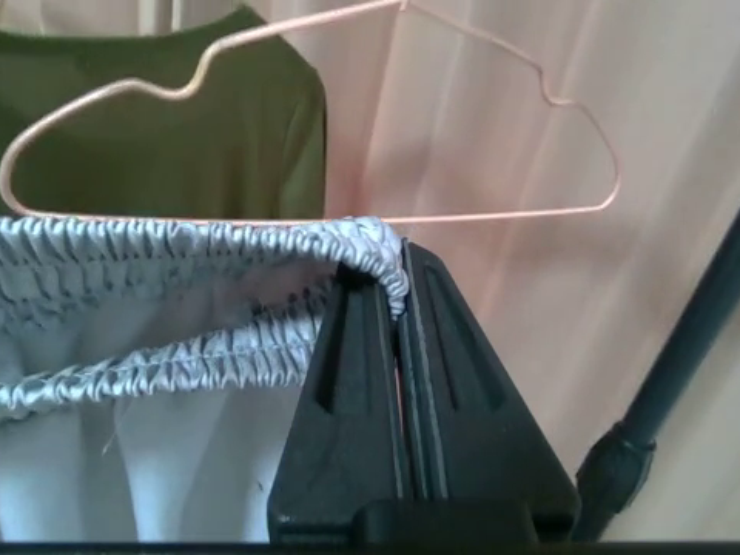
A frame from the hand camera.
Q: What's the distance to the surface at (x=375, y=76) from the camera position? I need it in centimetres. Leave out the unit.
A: 49.9
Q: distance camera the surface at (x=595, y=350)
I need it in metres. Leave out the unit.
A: 0.534
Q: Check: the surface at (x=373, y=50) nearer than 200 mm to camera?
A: no
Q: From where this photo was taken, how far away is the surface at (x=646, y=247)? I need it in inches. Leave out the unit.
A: 18.8
